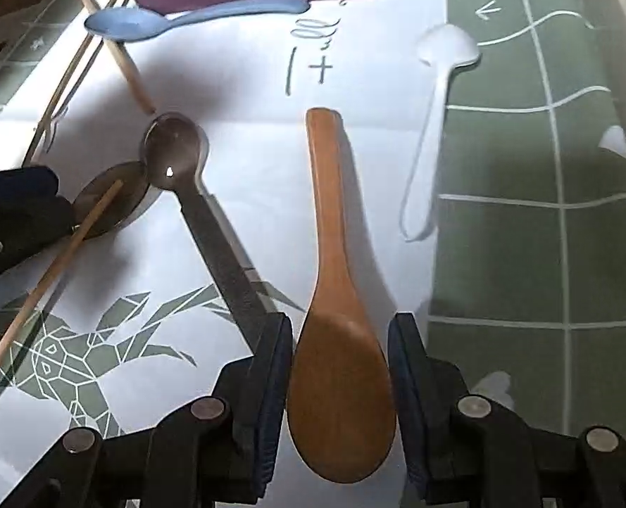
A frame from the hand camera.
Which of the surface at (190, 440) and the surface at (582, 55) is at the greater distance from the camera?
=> surface at (582, 55)
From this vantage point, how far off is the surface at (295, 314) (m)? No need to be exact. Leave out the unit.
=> 0.15
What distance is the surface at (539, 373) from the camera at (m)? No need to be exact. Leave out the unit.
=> 0.12
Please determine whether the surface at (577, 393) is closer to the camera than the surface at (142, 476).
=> No.
